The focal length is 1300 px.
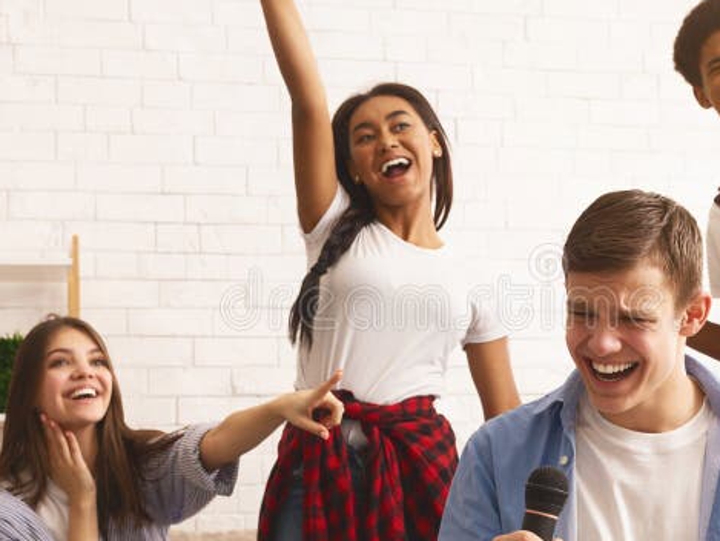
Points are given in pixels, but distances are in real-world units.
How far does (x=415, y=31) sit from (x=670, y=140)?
3.02 ft

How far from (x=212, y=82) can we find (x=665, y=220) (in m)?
2.58

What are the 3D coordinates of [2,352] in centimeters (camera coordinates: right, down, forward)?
(-99, 23, 370)

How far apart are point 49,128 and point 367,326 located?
6.85 feet

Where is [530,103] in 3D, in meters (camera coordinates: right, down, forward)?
(0.55, -0.54, 4.22)

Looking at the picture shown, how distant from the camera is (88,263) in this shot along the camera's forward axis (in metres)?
3.94

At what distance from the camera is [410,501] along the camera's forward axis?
2.15 metres

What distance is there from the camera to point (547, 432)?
66.1 inches

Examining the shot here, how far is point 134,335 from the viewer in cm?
394

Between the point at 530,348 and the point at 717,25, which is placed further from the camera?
the point at 530,348

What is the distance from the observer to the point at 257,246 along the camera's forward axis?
402 centimetres

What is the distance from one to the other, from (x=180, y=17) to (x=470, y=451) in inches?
104

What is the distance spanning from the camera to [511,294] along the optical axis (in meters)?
4.14

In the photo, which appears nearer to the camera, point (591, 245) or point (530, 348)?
point (591, 245)

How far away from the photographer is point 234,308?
13.1 feet

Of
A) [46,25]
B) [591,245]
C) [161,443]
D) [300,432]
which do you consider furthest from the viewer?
[46,25]

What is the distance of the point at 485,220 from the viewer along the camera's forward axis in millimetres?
4156

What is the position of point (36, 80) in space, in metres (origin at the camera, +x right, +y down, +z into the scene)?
(-0.96, -0.56, 3.96)

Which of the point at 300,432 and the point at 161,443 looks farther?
the point at 161,443

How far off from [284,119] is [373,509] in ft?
7.10

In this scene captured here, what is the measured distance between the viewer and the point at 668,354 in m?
1.64

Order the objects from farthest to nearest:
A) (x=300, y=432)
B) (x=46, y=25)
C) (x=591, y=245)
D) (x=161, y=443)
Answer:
(x=46, y=25), (x=161, y=443), (x=300, y=432), (x=591, y=245)

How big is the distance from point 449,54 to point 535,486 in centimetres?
297
